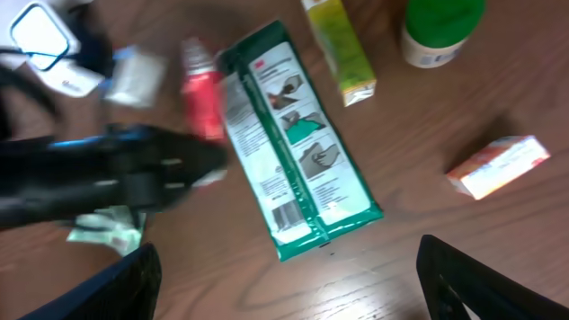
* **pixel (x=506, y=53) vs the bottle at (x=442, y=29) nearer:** the bottle at (x=442, y=29)
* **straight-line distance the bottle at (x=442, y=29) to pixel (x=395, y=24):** 0.101 m
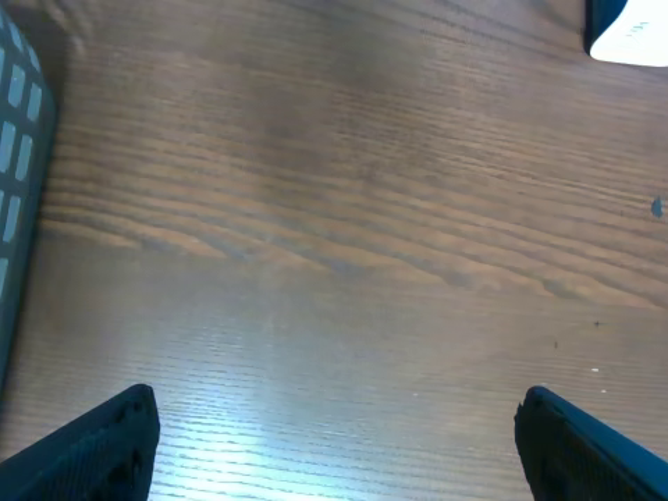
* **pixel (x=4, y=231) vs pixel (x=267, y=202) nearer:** pixel (x=4, y=231)
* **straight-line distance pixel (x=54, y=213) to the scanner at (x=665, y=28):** 0.458 m
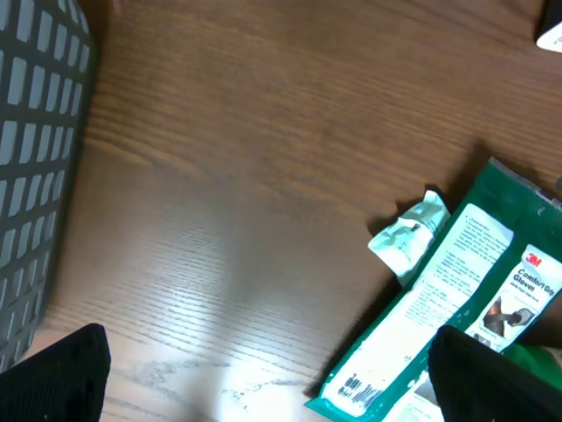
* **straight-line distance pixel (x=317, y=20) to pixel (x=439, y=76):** 0.127 m
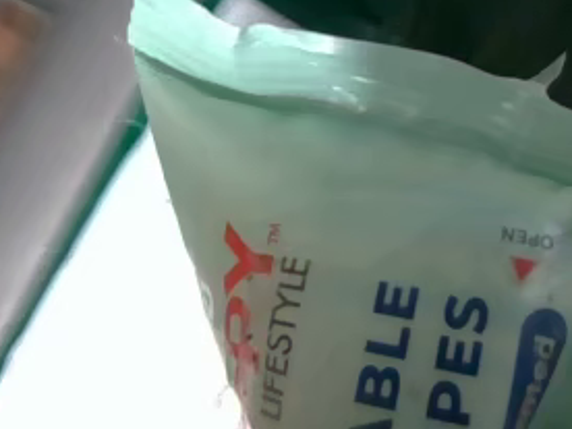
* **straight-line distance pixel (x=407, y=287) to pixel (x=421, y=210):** 0.012 m
